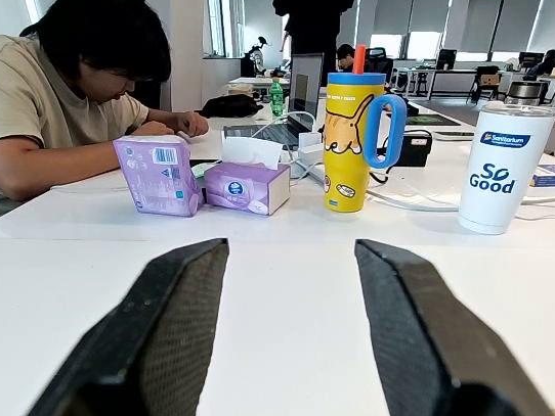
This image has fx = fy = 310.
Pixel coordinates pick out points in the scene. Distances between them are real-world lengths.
Q: Between the spot at pixel x=296, y=179 and the spot at pixel x=36, y=229, what's the distance?
A: 448 mm
Q: Which object has the greater depth, the spot at pixel x=296, y=179 or the spot at pixel x=36, y=229?
A: the spot at pixel x=296, y=179
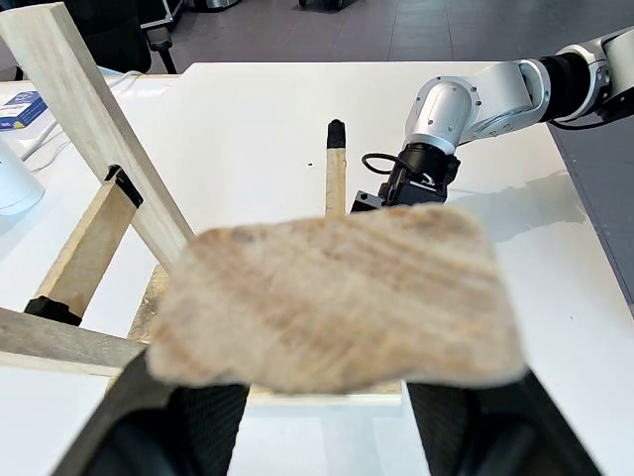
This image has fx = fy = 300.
Q: Between the spot at pixel x=390, y=407 and the spot at pixel x=561, y=360, what's the distance?
A: 154 mm
Q: Which object has the greater depth, the spot at pixel x=390, y=407 or the spot at pixel x=20, y=113?
A: the spot at pixel x=20, y=113
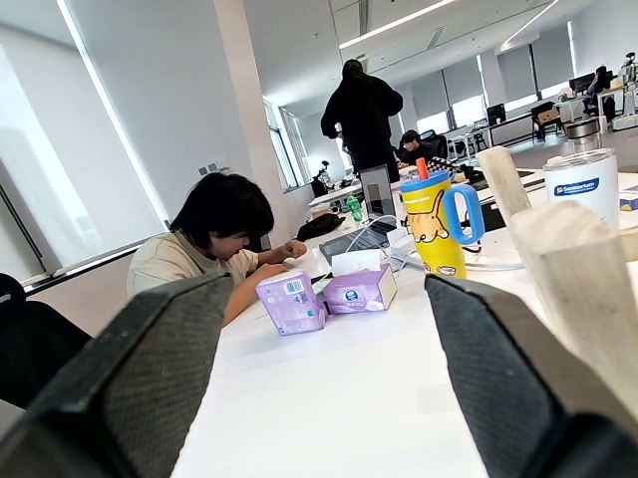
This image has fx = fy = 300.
Q: Between the spot at pixel x=410, y=377 and the spot at pixel x=240, y=444, what's the distance?
A: 221 mm
Q: Which object has the greater depth, the spot at pixel x=273, y=257 or the spot at pixel x=240, y=444?
A: the spot at pixel x=273, y=257
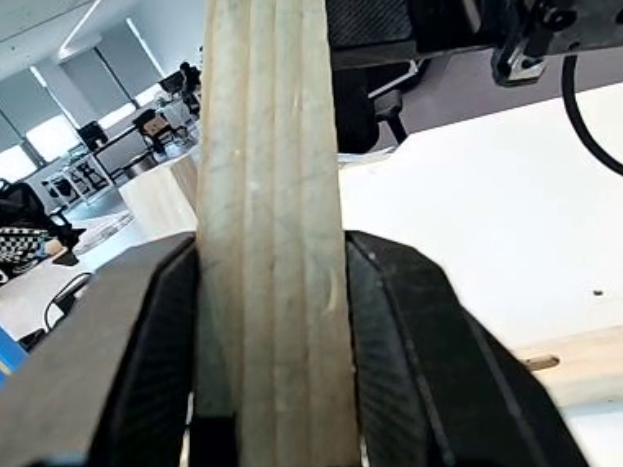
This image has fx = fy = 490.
Q: Between the spot at pixel x=597, y=353 and the spot at pixel x=393, y=43, what's the distance?
A: 248 mm
Q: Which object has the greater depth, the spot at pixel x=290, y=304 or the spot at pixel x=373, y=20?
A: the spot at pixel x=373, y=20
